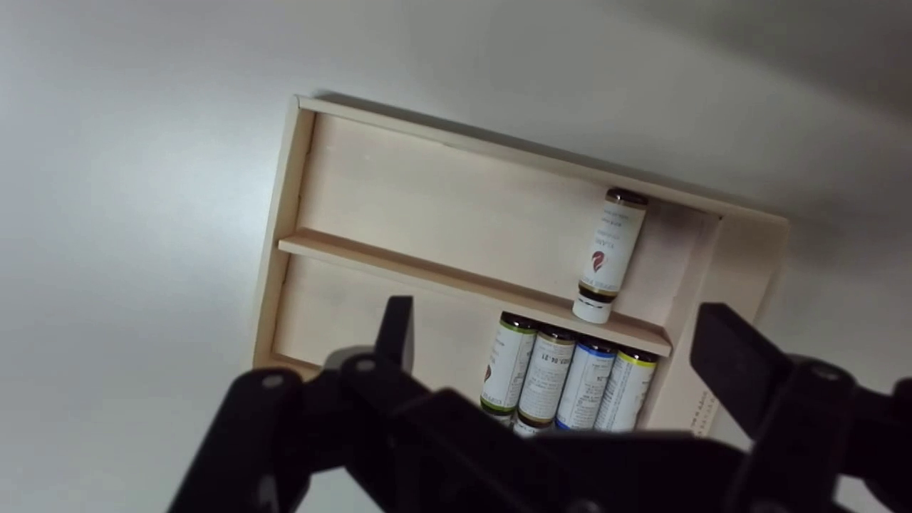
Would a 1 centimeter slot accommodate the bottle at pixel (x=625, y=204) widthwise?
no
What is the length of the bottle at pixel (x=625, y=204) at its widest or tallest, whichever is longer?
about 8.0 centimeters
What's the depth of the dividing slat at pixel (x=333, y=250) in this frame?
about 32.4 centimeters
